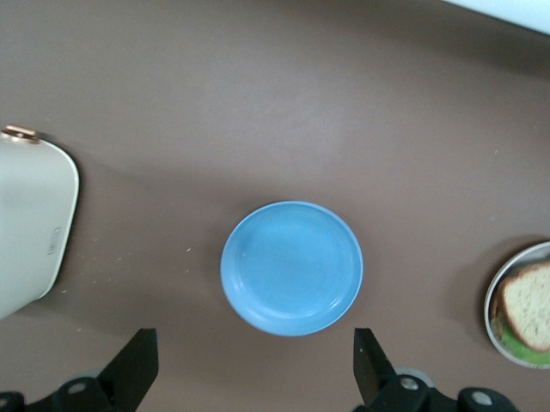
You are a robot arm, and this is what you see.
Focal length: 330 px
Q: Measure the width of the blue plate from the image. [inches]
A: 7.8 inches
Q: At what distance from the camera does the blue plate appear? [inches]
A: 19.0 inches
